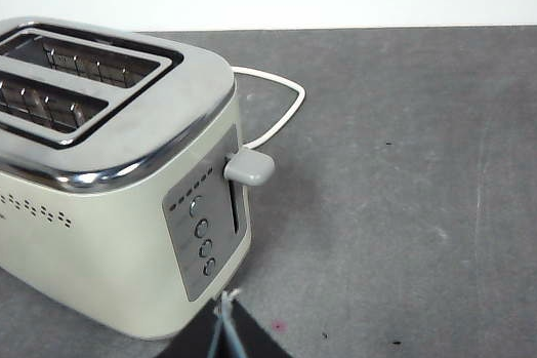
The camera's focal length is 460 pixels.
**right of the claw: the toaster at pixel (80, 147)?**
no

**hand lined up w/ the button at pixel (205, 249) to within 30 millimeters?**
no

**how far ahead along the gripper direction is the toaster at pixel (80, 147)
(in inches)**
5.2

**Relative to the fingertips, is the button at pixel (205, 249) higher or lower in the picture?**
higher

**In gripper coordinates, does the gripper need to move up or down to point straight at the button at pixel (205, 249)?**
down

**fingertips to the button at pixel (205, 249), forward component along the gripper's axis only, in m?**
0.179

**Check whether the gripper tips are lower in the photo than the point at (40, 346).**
no

